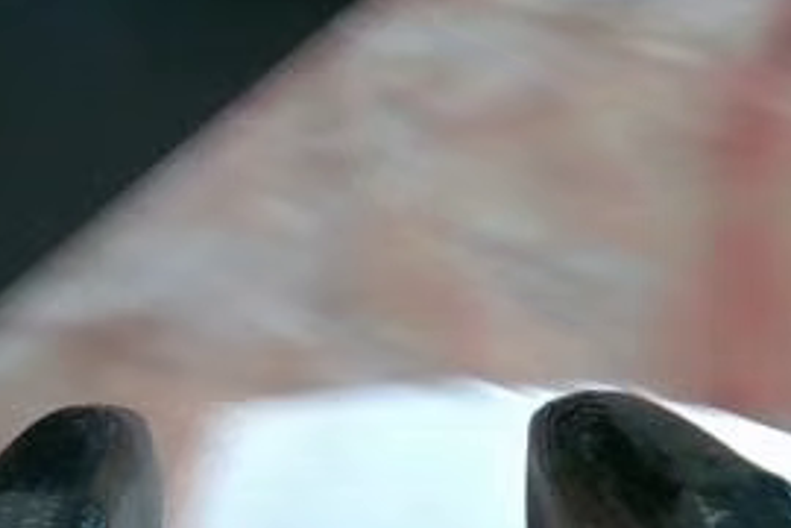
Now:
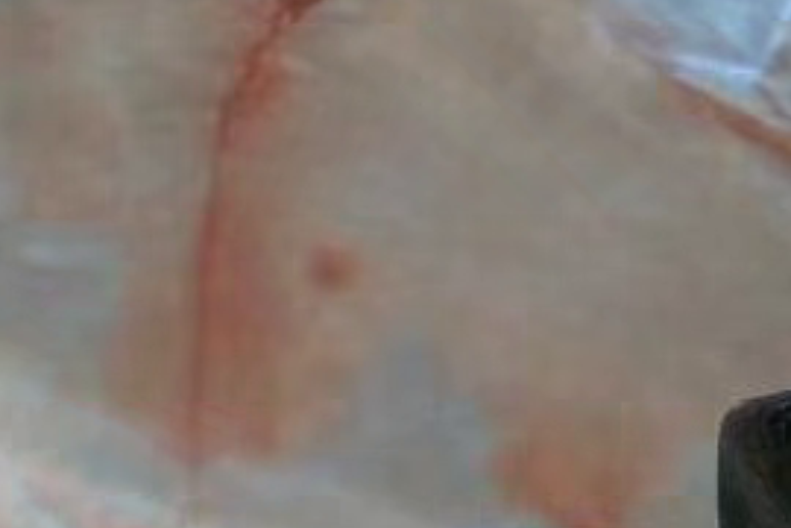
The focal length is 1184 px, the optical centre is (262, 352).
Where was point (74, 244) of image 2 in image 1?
[607, 257]
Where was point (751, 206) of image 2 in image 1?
out of view
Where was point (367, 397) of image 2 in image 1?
out of view
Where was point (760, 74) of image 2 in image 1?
out of view
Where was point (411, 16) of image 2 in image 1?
out of view
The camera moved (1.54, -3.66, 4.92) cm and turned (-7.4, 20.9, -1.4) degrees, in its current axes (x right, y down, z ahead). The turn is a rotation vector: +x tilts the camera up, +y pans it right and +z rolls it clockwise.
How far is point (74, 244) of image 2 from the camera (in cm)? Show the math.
Match in image 1: (607, 257)
Lens distortion: small
With the camera's turn undone = (607, 257) rotated by (7.4, -20.9, 1.4) degrees = (171, 109)
Disparity in y = 109 − 244 = -135 px
Pixels from centre = 109 − 352 = -243 px
Depth = (focal length × move down − pixels from centre × move ahead) / disparity = (1184 × (-3.66) − (-243) × 4.92) / (-135) = (-4333.44 − (-1195.56)) / (-135) = -3137.88 / (-135) = 23.2 cm
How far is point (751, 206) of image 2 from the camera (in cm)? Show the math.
Match in image 1: out of view, so can't triangulate
Depth by eye ≈ 27.8 cm
